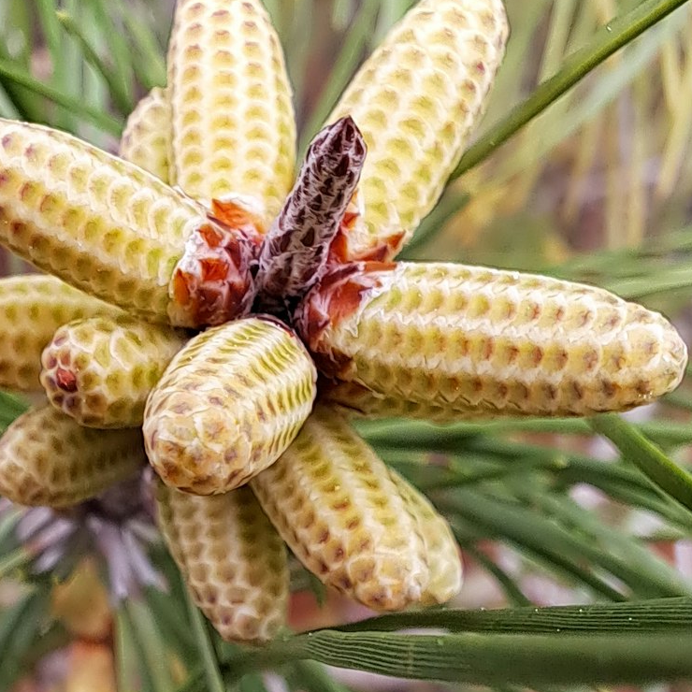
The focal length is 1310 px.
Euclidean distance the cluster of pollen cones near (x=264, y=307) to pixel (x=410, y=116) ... 0.02 m
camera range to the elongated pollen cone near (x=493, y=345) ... 0.09 m
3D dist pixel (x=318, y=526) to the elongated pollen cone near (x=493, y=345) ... 0.02 m
